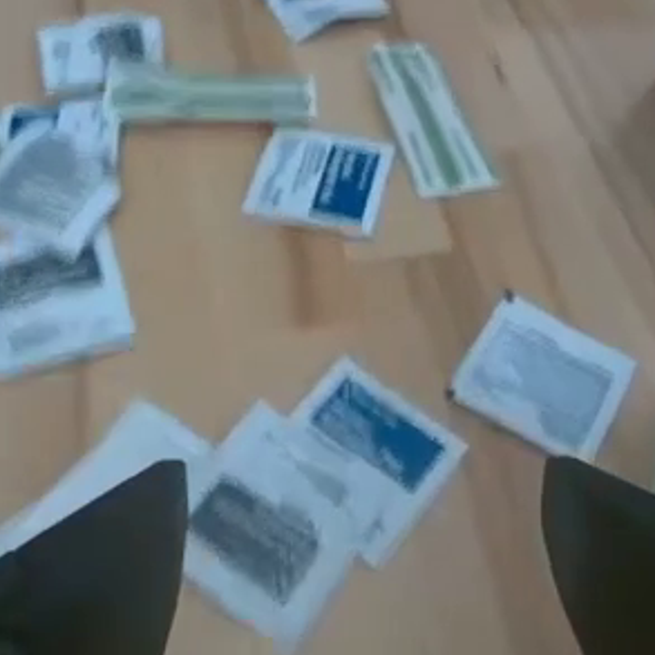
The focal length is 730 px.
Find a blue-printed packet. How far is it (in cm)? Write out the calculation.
Pixel: (365, 419)
Endpoints: (295, 409), (426, 510)
Apparent size = √((426 - 295)² + (510 - 409)²) = 165 px
Physical size ≈ 5.1 cm
Depth = focal length · physical size / apparent size = 730 · 5.1 / 165 = 22.6 cm
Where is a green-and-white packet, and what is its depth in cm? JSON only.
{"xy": [450, 166], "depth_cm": 29.1}
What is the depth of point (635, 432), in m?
0.231
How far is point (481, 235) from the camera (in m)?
0.273
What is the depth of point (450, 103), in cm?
31.0
